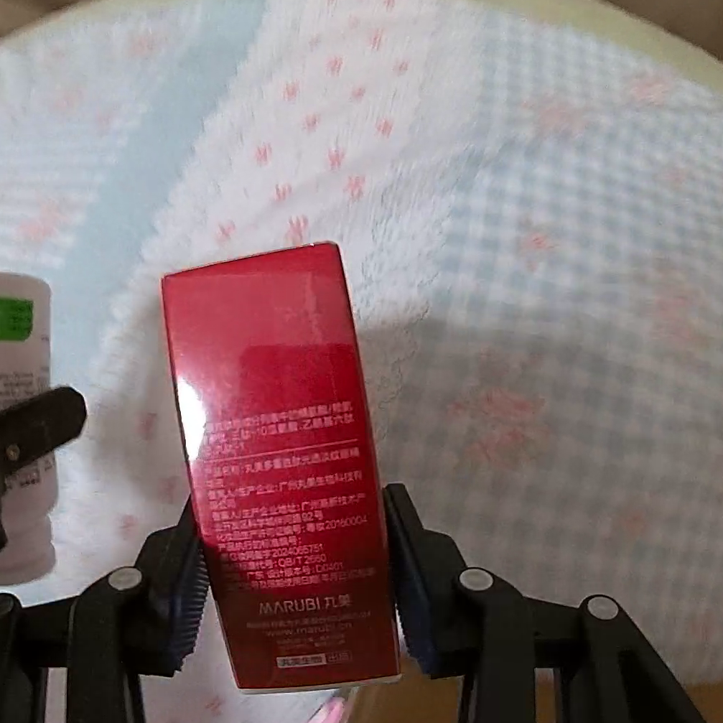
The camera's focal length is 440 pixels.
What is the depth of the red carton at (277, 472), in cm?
8.9
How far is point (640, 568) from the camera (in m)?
0.15
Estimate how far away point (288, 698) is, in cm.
18.6
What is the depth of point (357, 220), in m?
0.22
